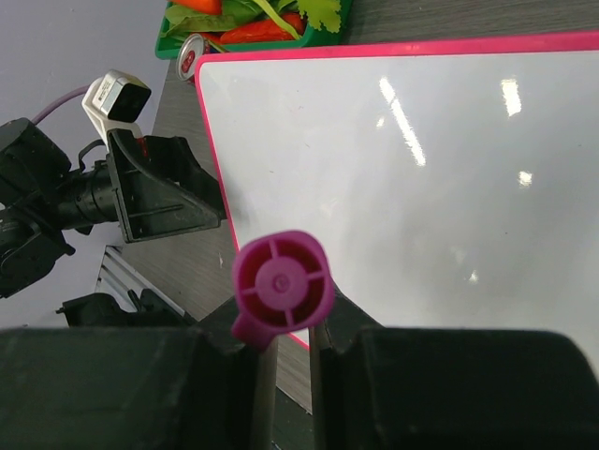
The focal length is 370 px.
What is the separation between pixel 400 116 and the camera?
0.209m

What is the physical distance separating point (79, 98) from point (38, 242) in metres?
0.425

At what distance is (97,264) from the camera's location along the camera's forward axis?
0.785 m

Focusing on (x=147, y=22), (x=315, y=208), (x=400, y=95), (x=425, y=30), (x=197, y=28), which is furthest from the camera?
(x=147, y=22)

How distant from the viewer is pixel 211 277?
53.2cm

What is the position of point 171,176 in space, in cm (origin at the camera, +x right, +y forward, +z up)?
(-13.7, 38.8, 5.1)

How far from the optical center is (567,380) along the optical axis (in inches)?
1.23

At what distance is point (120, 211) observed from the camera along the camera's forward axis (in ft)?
1.043

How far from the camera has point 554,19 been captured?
28.5 centimetres

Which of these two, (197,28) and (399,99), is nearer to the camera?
(399,99)

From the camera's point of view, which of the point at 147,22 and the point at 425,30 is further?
the point at 147,22

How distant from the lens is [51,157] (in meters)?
0.342

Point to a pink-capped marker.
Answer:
(280, 284)

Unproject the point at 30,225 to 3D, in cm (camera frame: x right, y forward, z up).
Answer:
(-25.7, 34.4, -0.1)

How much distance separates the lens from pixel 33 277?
36.7 cm

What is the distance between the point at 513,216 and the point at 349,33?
12.62 inches

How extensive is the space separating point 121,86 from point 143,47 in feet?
1.522

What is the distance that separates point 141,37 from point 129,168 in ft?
1.704
